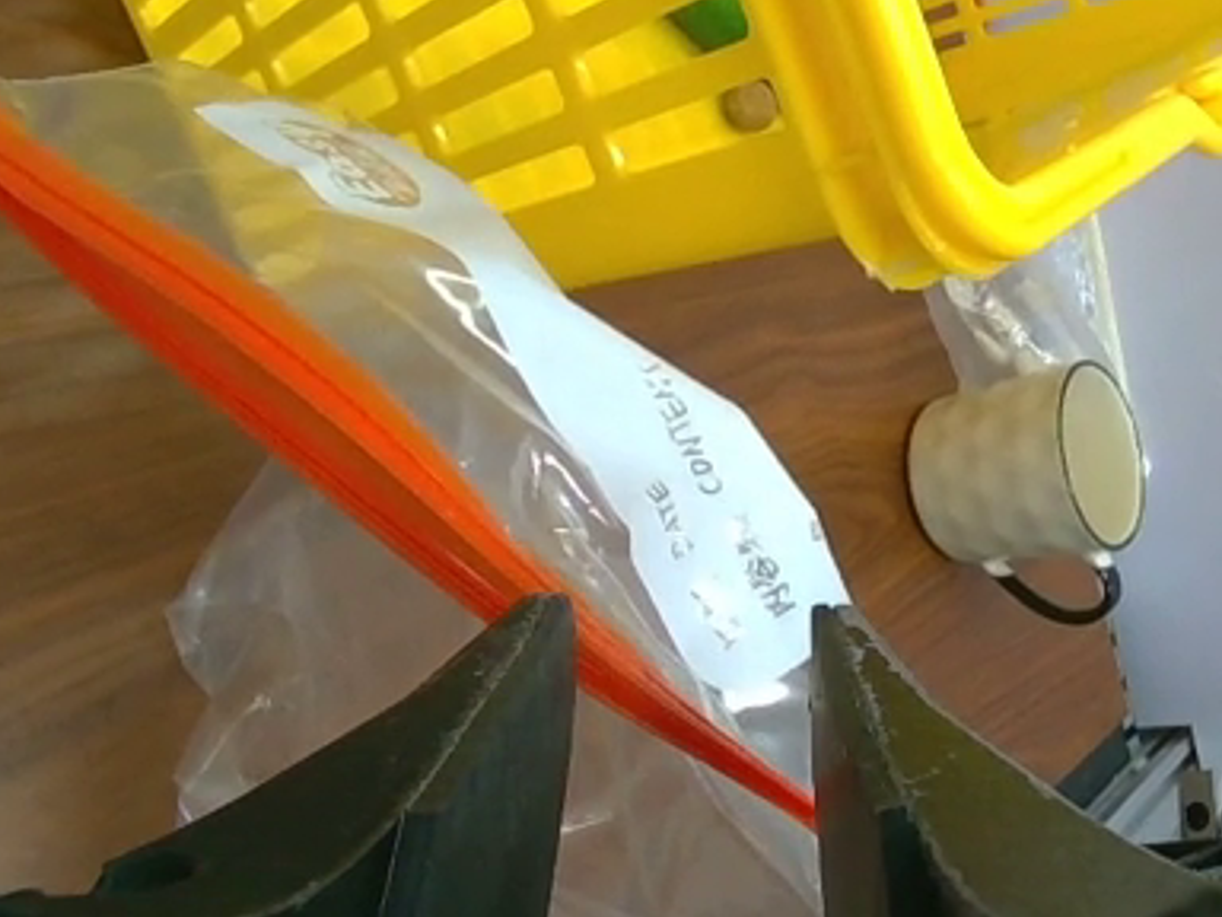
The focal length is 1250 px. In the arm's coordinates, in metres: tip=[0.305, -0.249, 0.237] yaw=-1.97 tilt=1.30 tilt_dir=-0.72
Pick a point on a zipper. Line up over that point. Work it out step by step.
Zipper: at (297, 367)
Where the gripper would land: (3, 726)
Gap right in the picture ≈ -0.029 m (measured parallel to the ground, though from here the point appears right of the landing spot)
Gap up in the picture ≈ 0.036 m
Picture right, in the arm's axes = (cos(yaw), sin(yaw)) = (cos(-1.97), sin(-1.97)) = (-0.389, -0.921)
Picture up, in the arm's axes = (-sin(yaw), cos(yaw)) = (0.921, -0.389)
Move = gap right * picture right + gap up * picture up = -0.029 * (-0.389, -0.921) + 0.036 * (0.921, -0.389) = (0.044, 0.013) m
New position = tip + move = (0.305, -0.249) + (0.044, 0.013) = (0.349, -0.236) m
Length of the move = sqrt(0.044^2 + 0.013^2) = 0.046 m
Lined up already (within 0.02 m)? 0.046 >= 0.02, so no
